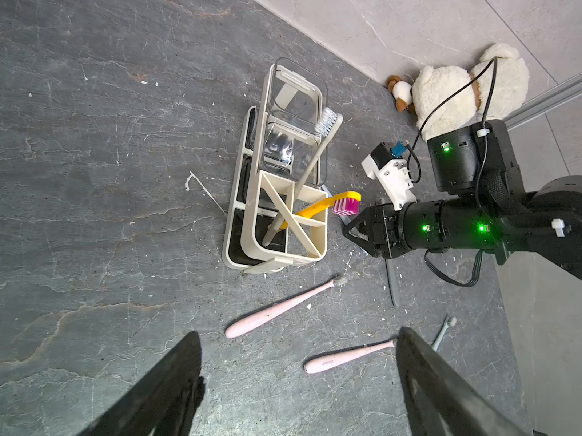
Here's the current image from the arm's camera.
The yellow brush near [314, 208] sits twenty-four centimetres from the camera.
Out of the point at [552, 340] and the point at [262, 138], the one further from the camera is the point at [552, 340].
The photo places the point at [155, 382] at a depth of eight centimetres.
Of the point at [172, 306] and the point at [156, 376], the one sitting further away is the point at [172, 306].
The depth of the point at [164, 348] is twenty-six centimetres.
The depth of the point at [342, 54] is fifty-seven centimetres.
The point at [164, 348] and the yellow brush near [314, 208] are twenty centimetres apart.
